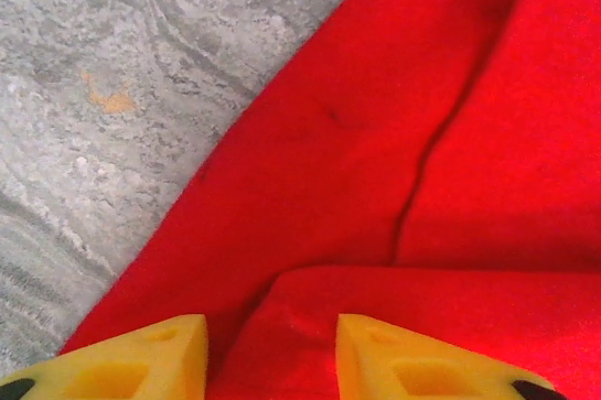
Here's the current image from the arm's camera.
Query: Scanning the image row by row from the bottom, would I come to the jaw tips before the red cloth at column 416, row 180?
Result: yes
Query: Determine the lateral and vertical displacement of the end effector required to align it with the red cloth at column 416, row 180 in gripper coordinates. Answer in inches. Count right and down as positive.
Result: 1.2, -1.2
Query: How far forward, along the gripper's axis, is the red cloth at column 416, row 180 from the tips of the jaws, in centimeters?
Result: 1.4
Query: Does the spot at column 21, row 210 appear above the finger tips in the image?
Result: yes
